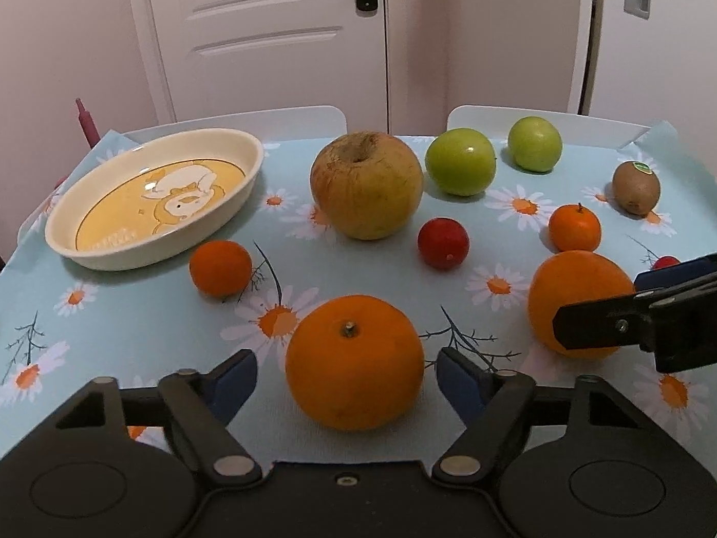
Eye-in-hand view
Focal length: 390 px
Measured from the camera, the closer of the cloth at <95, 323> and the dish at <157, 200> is the cloth.
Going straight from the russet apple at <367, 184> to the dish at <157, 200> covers 8.1 inches.
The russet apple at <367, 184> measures 2.7 inches across.
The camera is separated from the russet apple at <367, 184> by 8.5 inches.
